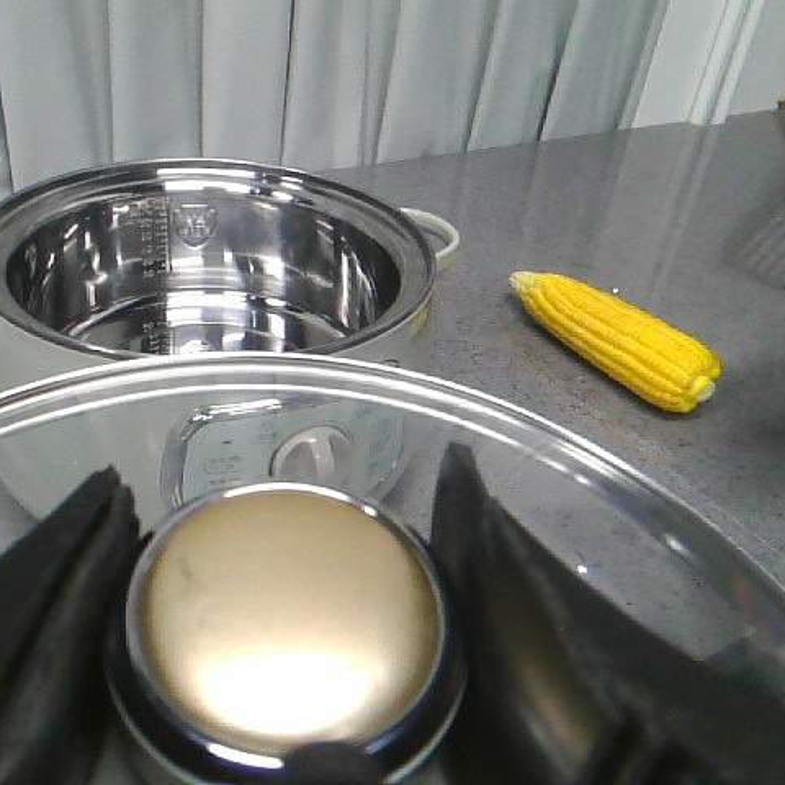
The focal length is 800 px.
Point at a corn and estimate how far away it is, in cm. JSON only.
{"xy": [671, 368], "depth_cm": 52.6}
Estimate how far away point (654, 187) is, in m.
0.932
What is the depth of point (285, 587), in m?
0.095
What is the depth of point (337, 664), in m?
0.088
